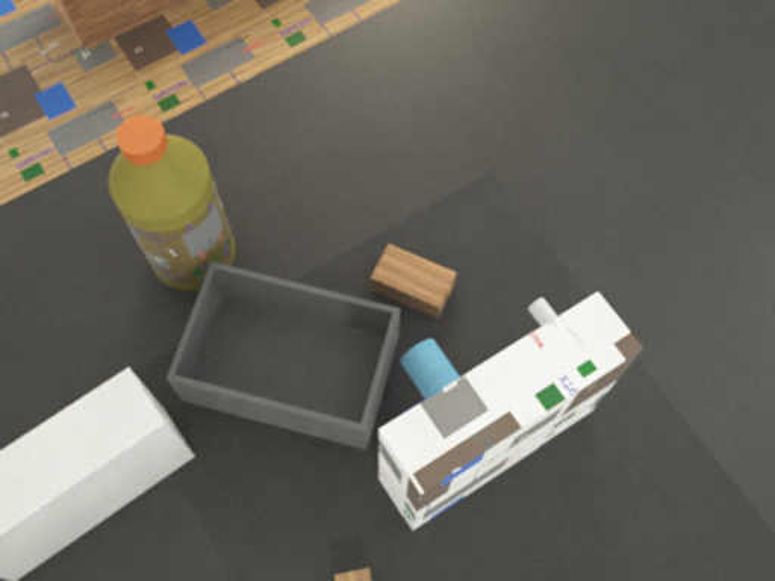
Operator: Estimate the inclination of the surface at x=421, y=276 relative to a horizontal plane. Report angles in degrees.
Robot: 0
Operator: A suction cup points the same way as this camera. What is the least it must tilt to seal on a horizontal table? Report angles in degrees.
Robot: 24
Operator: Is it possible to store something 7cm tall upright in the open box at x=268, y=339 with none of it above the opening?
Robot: no
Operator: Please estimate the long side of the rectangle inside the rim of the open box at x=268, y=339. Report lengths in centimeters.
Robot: 14
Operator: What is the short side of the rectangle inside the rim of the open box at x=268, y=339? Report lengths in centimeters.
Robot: 9
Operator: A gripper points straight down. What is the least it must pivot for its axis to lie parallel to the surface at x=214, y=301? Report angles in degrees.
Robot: 1
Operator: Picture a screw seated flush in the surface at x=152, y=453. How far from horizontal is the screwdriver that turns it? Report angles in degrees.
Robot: 0
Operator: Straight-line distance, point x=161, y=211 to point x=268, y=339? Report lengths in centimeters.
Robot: 14
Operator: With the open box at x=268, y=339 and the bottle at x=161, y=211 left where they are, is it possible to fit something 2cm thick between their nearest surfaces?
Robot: no
